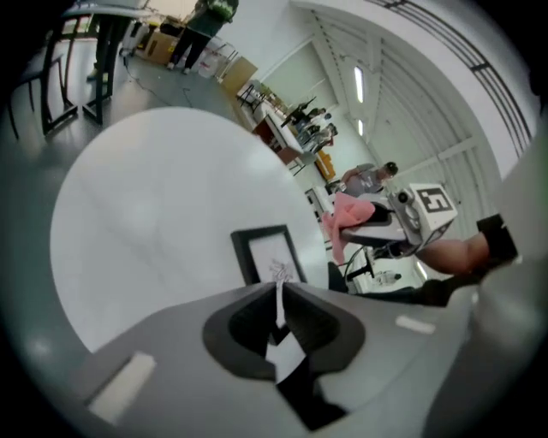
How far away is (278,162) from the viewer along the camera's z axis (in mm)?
367

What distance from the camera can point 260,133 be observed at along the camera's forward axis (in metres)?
1.604

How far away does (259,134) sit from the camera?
64.02 inches

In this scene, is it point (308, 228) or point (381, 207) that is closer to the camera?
point (381, 207)

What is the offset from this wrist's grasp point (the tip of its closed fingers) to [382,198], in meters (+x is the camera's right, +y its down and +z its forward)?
(0.171, -0.086, 0.074)

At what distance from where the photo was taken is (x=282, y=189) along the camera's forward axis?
0.315 m

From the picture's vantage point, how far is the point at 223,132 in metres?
0.232

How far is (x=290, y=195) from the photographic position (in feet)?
1.097

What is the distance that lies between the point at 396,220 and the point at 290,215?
0.208m

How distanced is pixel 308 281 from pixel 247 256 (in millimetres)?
163

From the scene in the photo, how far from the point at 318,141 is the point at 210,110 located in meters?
3.825

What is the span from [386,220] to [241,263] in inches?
8.70

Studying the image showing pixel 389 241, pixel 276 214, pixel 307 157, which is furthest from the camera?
pixel 307 157

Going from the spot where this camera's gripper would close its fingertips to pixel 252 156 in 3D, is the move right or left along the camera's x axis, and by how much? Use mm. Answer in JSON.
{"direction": "left", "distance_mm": 66}

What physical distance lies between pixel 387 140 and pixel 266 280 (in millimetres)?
5116

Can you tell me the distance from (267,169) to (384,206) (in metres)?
0.253

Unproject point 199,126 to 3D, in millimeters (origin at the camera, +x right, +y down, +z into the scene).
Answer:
(-142, -168, 185)

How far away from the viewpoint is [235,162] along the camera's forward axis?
0.736ft

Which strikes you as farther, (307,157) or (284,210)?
(307,157)

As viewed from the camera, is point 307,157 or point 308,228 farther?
point 307,157

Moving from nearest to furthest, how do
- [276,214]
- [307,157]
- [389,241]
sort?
[389,241] → [276,214] → [307,157]

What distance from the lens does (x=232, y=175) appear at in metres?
0.207

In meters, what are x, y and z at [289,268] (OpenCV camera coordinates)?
(0.021, 0.089, 0.218)

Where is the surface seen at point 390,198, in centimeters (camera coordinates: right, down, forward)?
(19.1, -3.4, 17.5)

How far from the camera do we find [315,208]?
131.9 cm

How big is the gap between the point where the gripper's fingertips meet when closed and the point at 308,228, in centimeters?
24.5
